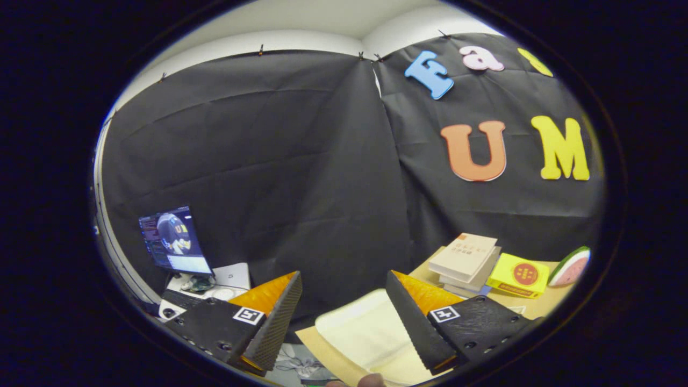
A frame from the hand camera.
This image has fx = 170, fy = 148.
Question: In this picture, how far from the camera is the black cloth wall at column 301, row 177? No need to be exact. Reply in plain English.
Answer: The distance from the camera to the black cloth wall at column 301, row 177 comes out to 81 centimetres.

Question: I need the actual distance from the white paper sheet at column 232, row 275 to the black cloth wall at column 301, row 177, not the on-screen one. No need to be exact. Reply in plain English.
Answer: The Euclidean distance from the white paper sheet at column 232, row 275 to the black cloth wall at column 301, row 177 measures 71 centimetres.

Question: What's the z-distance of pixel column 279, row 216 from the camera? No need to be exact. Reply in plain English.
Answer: From the lens, pixel column 279, row 216 is about 81 centimetres away.

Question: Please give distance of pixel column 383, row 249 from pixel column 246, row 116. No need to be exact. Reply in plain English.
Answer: The 3D distance between pixel column 383, row 249 and pixel column 246, row 116 comes to 112 centimetres.

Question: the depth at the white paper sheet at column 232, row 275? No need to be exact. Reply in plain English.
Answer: Along the camera's viewing axis, the white paper sheet at column 232, row 275 is 65 centimetres out.

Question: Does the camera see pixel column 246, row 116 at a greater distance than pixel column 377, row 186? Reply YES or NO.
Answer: NO.

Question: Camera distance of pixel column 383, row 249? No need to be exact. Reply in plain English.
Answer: The scene depth at pixel column 383, row 249 is 100 centimetres.

